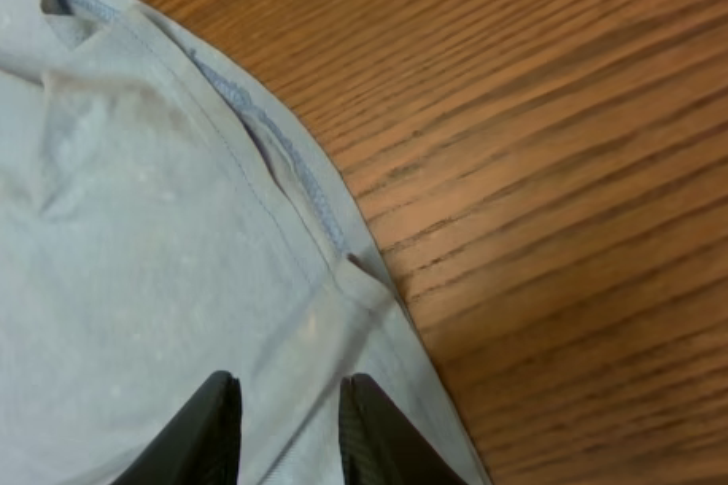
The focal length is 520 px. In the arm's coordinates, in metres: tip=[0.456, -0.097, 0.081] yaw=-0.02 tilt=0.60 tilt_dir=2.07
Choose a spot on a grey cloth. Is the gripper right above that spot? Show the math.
Grey cloth: pixel (75, 229)
Where the gripper would land: (370, 332)
Gap right in the image ~ -0.130 m
Gap up in the image ~ 0.036 m
Image right, in the arm's axes = (cos(yaw), sin(yaw)) = (cos(-0.02), sin(-0.02)) = (1.000, -0.020)
Image up, in the arm's axes = (-sin(yaw), cos(yaw)) = (0.020, 1.000)
Move = gap right * image right + gap up * image up = -0.130 * (1.000, -0.020) + 0.036 * (0.020, 1.000) = (-0.129, 0.039) m
Goal = tip + move = (0.456, -0.097) + (-0.129, 0.039) = (0.327, -0.058) m
Length of the move = sqrt((-0.129)**2 + 0.039**2) = 0.135 m
Lined up (within 0.02 m)? 0.135 >= 0.02, so no
